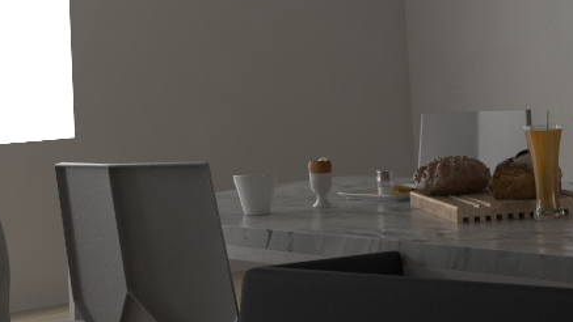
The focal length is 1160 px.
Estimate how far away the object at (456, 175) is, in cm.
233.4
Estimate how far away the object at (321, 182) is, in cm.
248.8
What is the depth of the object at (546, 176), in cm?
204.8
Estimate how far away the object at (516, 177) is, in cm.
215.7
